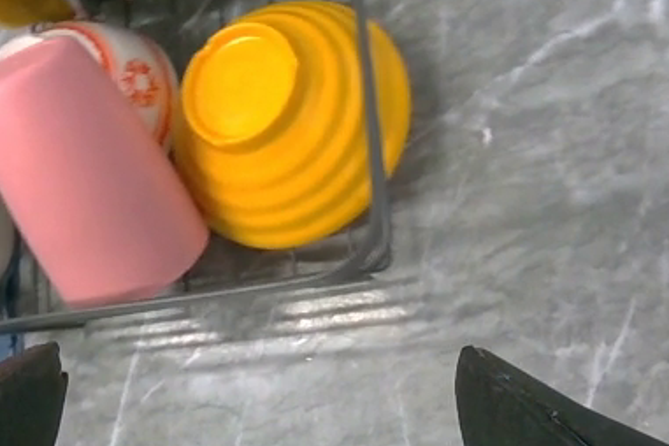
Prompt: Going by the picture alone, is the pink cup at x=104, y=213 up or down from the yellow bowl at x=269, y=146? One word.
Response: down

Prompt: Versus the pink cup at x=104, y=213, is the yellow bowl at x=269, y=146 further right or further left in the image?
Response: right

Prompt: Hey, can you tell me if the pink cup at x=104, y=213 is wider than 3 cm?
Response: yep

